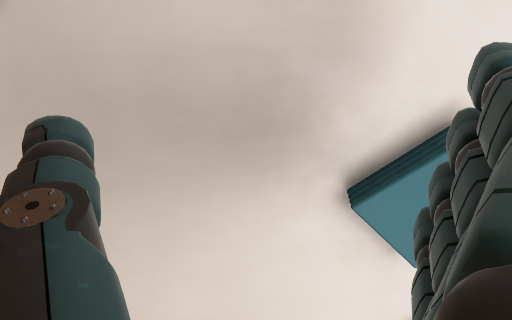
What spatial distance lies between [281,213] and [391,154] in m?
0.106

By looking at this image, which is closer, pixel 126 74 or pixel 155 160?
pixel 126 74

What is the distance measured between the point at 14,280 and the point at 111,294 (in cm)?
2.3

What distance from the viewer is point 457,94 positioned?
0.255 meters

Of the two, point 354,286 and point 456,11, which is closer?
point 456,11

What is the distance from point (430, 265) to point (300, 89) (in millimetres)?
148

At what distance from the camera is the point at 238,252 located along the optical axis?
358mm

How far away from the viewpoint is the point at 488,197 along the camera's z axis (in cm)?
6.6

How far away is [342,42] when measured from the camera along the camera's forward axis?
237 millimetres

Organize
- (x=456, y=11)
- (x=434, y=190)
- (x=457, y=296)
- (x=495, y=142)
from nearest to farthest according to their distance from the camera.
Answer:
1. (x=457, y=296)
2. (x=495, y=142)
3. (x=434, y=190)
4. (x=456, y=11)

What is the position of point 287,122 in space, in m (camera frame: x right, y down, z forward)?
(0.023, -0.028, 0.273)

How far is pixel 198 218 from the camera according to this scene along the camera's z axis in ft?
1.094

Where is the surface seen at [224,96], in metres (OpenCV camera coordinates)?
(-0.023, -0.045, 0.262)

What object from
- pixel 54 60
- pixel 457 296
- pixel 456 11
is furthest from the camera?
pixel 54 60

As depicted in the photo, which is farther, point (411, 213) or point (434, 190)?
point (411, 213)

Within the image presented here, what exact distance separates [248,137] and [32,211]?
0.186 metres

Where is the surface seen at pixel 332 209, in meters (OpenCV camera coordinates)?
(0.067, 0.043, 0.321)

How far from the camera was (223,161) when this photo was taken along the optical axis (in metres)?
0.296

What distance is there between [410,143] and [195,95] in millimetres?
165

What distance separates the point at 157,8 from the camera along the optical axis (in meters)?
0.229

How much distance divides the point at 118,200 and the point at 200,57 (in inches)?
6.11

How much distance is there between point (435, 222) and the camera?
0.521ft

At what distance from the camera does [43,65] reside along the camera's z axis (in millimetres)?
254
